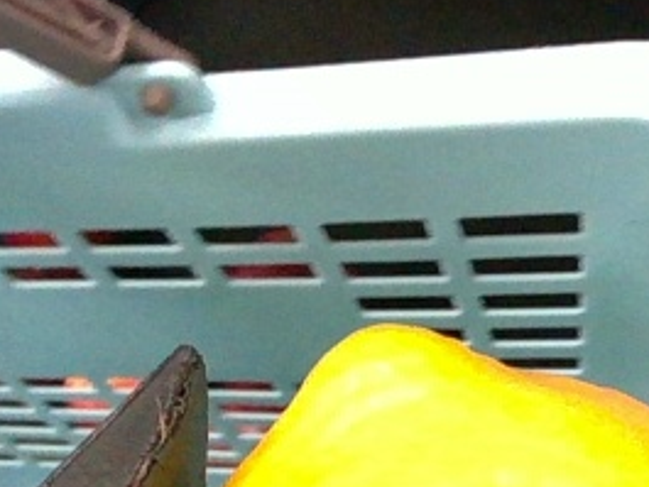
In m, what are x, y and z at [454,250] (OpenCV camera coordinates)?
(0.029, 0.001, 0.214)

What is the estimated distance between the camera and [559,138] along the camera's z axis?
0.18 m

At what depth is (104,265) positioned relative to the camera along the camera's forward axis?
24.8 centimetres

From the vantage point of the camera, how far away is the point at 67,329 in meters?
0.28

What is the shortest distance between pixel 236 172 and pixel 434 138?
45mm

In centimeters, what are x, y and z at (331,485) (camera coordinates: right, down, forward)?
(0.1, 1.9, 8.0)

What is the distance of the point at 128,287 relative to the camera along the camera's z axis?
10.04 inches

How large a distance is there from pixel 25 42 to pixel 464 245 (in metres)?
0.10

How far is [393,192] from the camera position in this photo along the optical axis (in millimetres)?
201

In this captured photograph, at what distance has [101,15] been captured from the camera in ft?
0.62

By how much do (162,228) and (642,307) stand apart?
4.33 inches

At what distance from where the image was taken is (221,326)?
0.857 ft

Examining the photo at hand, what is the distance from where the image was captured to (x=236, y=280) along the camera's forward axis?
243 millimetres

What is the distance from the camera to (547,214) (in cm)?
20.6

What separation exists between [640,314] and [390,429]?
0.485ft

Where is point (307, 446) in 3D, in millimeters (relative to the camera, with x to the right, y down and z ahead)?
(-1, 18, 87)

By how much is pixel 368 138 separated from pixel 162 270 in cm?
8.8

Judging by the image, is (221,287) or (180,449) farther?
(221,287)

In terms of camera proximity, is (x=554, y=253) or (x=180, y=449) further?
(x=554, y=253)

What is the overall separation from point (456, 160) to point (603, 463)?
0.388 feet

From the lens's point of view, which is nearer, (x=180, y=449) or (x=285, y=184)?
(x=180, y=449)
